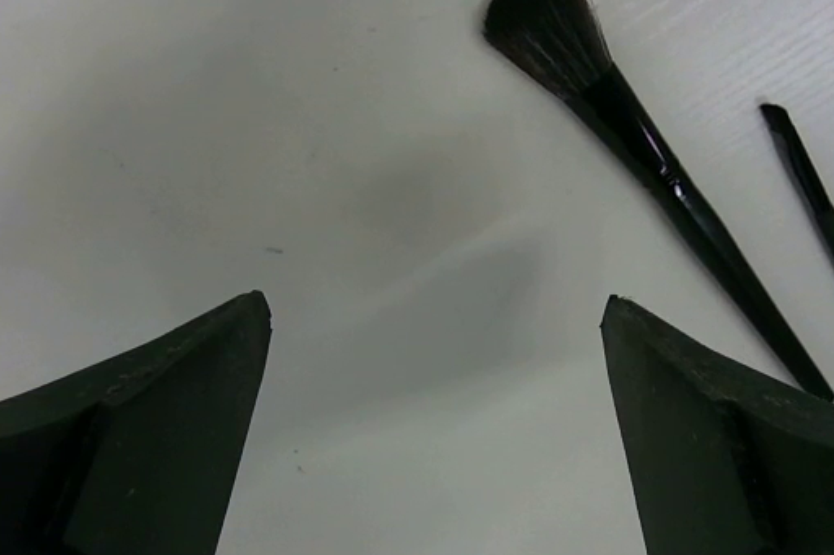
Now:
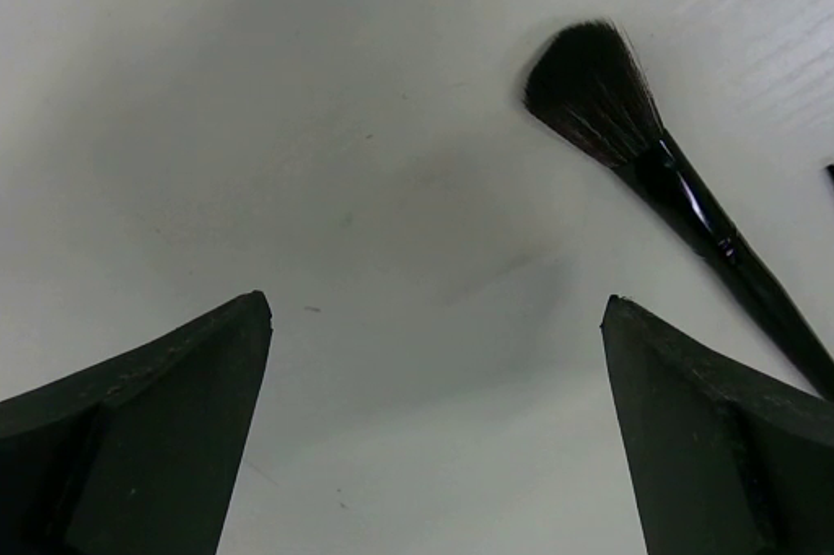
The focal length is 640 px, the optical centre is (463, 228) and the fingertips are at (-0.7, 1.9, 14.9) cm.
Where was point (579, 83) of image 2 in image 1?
[533, 8]
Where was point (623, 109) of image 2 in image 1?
[574, 35]
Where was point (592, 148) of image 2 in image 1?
[545, 77]
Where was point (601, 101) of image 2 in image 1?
[554, 27]
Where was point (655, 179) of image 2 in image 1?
[603, 105]
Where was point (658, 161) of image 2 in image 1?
[608, 93]
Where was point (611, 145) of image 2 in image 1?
[563, 73]
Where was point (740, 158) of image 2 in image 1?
[682, 95]
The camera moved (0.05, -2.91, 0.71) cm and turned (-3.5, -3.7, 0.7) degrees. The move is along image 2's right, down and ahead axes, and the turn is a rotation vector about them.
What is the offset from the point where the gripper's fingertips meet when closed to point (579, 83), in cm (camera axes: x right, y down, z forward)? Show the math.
Match in image 1: (533, 8)
Lens distortion: small
With the camera's turn undone = (533, 8) rotated by (3.5, 3.7, -0.7) degrees = (574, -40)
Disparity in y = -40 − 83 = -123 px
Pixels from centre = -40 − 228 = -268 px
Depth = (focal length × move down − pixels from centre × move ahead) / disparity = (640 × (-2.91) − (-268) × 0.71) / (-123) = (-1862.4 − (-190.28)) / (-123) = -1672.12 / (-123) = 13.6 cm
Right of the camera = (x − centre x) × depth / focal length = (579 − 463) × 13.6 / 640 = 2.5 cm
Down from the camera = (y − centre y) × depth / focal length = (83 − 228) × 13.6 / 640 = -3.1 cm
Offset = (right, down, depth) − fingertips = (2.5, -3.1, 13.6) − (-0.7, 1.9, 14.9) = (3.2, -5.0, -1.3) cm
Would closing now pinch that exact spot? no
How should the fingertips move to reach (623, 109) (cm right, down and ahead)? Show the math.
Match in image 1: (574, 35)
Lens distortion: small
With the camera's turn undone = (574, 35) rotated by (3.5, 3.7, -0.7) degrees = (617, -13)
Disparity in y = -13 − 109 = -122 px
Pixels from centre = -13 − 228 = -241 px
Depth = (focal length × move down − pixels from centre × move ahead) / disparity = (640 × (-2.91) − (-241) × 0.71) / (-122) = (-1862.4 − (-171.11)) / (-122) = -1691.29 / (-122) = 13.9 cm
Right of the camera = (x − centre x) × depth / focal length = (623 − 463) × 13.9 / 640 = 3.5 cm
Down from the camera = (y − centre y) × depth / focal length = (109 − 228) × 13.9 / 640 = -2.6 cm
Offset = (right, down, depth) − fingertips = (3.5, -2.6, 13.9) − (-0.7, 1.9, 14.9) = (4.2, -4.5, -1.0) cm
Would closing now pinch that exact spot? no
